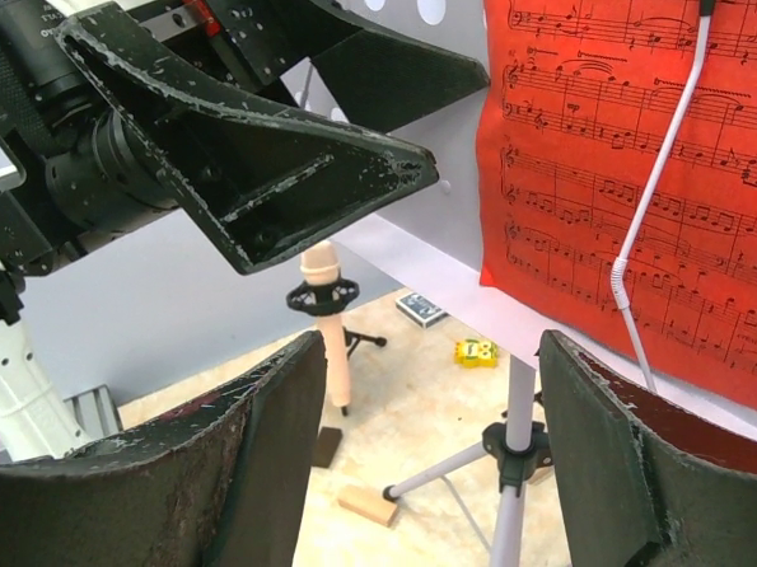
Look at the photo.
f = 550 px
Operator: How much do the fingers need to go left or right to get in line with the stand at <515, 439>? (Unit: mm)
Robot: 58 millimetres to the right
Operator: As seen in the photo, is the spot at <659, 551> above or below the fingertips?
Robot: below
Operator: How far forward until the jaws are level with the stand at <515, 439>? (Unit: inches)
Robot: 3.6 inches
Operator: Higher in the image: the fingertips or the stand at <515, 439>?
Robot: the fingertips
